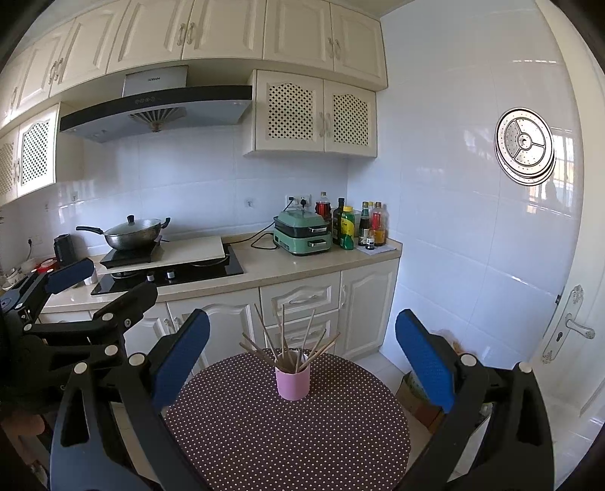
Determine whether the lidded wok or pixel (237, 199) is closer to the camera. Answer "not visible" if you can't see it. The lidded wok
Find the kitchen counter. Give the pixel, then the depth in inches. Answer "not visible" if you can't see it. (265, 267), 41.0 inches
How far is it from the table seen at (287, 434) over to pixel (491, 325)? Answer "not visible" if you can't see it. About 36.7 inches
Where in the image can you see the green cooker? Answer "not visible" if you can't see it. (302, 232)
